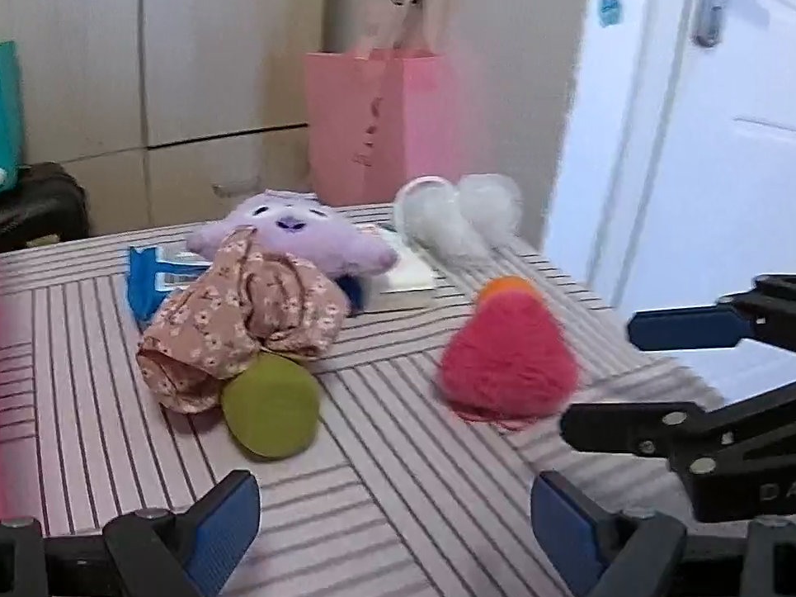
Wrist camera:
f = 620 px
After rotating the image 360 degrees, is the red heart plush on the right or left of the green sponge? -> right
After an up-down flip of the picture, where would the red heart plush sit relative to the green sponge: right or left? -> right
